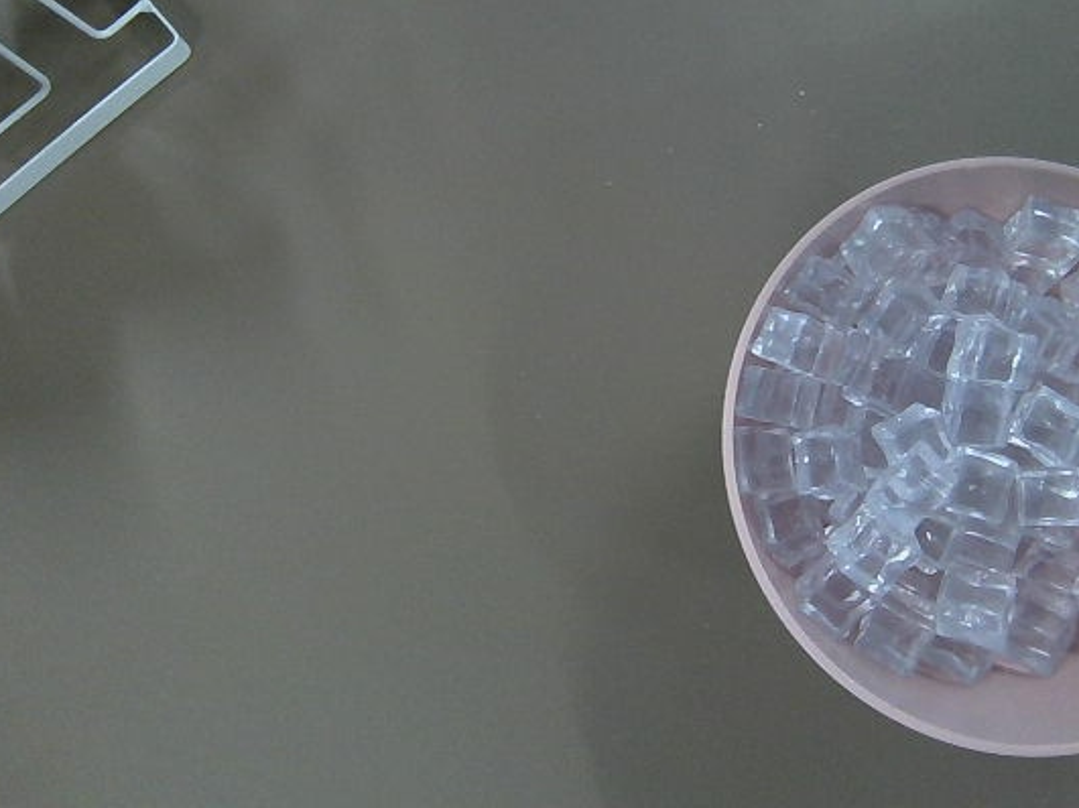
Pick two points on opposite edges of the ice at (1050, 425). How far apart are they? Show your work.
Real size ≈ 2.4 cm
Edges: (1032, 454), (1066, 400)
Apparent size = √((1066 − 1032)² + (454 − 400)²) = 64 px
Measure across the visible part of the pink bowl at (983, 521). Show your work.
Real size ≈ 19.8 cm
Edges: (983, 159), (983, 750)
Apparent size = 750 − 159 = 591 px
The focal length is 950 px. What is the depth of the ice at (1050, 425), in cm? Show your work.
Distance = focal length × real size ÷ apparent size = 950 × 2.4 ÷ 64 = 35.6 cm
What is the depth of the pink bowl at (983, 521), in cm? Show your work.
Distance = focal length × real size ÷ apparent size = 950 × 19.8 ÷ 591 = 31.8 cm
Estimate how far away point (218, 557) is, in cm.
40.2
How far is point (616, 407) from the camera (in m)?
0.415
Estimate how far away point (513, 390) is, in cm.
41.6
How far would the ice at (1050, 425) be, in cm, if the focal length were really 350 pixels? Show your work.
Distance = focal length × real size ÷ apparent size = 350 × 2.4 ÷ 64 = 13.1 cm
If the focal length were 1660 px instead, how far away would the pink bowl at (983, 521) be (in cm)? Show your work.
Distance = focal length × real size ÷ apparent size = 1660 × 19.8 ÷ 591 = 55.6 cm
